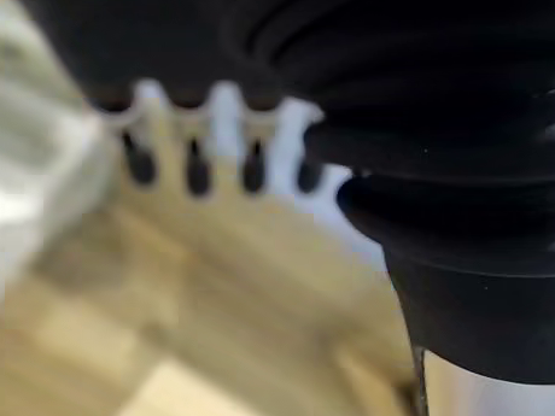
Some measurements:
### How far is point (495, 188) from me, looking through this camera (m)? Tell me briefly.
Looking through the camera, point (495, 188) is about 0.067 meters away.

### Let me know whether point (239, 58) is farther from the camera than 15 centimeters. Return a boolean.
False

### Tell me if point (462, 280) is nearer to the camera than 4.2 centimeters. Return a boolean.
False

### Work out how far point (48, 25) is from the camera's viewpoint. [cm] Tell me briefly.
Point (48, 25) sits 8.6 centimeters from the camera.

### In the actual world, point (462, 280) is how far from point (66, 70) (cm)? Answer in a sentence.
The segment joining point (462, 280) and point (66, 70) has a length of 10.6 centimeters.

